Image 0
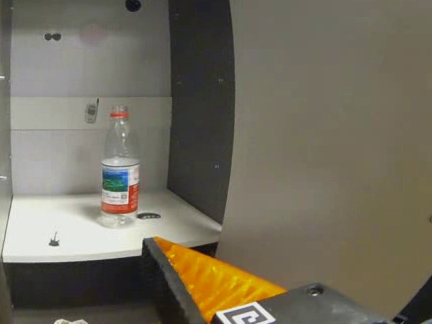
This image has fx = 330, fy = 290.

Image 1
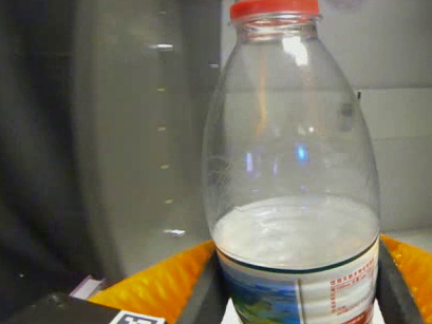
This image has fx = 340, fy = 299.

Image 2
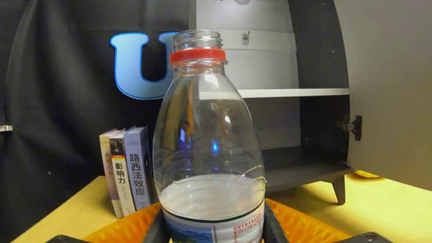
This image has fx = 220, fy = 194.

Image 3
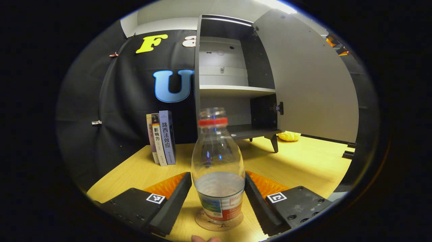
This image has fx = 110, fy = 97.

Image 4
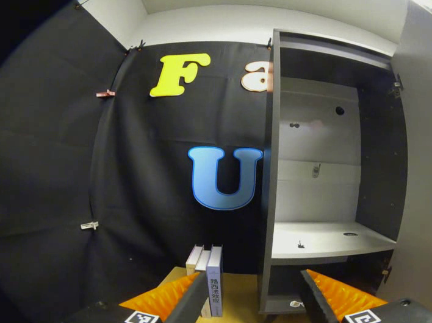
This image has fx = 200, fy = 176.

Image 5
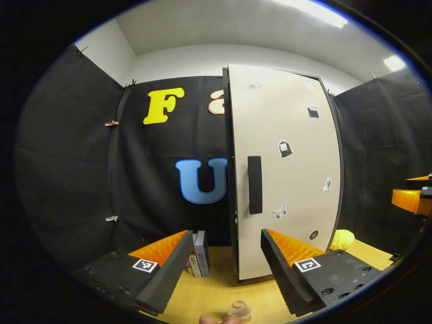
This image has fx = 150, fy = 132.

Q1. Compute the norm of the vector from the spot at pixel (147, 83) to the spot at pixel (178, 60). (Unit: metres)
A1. Close to 0.375m.

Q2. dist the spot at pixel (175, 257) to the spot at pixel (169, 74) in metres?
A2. That's roughly 1.279m.

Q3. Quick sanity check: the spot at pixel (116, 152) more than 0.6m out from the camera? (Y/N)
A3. Y

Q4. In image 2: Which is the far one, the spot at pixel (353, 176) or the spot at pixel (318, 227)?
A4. The spot at pixel (353, 176) is further away.

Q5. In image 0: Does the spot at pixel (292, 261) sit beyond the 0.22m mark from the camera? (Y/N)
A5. Y

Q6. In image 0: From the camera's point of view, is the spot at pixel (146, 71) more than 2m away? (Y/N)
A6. N

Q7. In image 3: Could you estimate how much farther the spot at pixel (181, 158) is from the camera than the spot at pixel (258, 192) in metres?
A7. The spot at pixel (181, 158) is 0.408m farther back.

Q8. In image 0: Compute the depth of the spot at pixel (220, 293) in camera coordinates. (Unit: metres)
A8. Looks like 0.119m.

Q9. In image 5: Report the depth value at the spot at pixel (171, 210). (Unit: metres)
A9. I'd estimate 0.825m.

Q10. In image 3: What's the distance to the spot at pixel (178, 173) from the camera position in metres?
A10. It's about 0.346m away.

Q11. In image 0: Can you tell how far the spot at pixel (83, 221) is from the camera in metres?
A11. Close to 0.525m.

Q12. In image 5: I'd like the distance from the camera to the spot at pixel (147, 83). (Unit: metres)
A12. Looks like 0.901m.

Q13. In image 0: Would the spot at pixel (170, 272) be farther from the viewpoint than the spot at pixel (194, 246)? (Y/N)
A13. N

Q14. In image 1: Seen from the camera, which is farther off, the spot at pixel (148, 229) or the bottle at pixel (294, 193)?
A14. Farther: the spot at pixel (148, 229)

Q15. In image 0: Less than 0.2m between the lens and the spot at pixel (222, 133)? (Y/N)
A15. N

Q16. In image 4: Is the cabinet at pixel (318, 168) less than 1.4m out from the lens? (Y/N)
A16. Y

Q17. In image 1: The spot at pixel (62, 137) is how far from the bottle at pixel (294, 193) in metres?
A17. It comes to 0.679m.

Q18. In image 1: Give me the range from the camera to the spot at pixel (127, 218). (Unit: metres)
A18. Close to 0.204m.

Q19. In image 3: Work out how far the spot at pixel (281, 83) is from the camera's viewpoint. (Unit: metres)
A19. Close to 0.376m.

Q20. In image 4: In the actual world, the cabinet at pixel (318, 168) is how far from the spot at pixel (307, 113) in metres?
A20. Roughly 0.239m in a straight line.

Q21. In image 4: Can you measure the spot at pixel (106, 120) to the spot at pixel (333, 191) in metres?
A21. I'd say 1.082m.

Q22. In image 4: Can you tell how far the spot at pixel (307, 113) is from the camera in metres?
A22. Maybe 0.651m.

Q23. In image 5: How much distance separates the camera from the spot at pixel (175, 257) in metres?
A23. It's 0.088m away.

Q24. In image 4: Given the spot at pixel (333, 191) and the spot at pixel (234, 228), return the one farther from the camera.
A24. The spot at pixel (234, 228) sits farther back.

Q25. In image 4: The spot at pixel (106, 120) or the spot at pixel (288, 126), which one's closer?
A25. Looks like the spot at pixel (288, 126).

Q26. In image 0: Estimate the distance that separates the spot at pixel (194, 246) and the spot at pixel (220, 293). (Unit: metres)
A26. Approximately 0.426m.

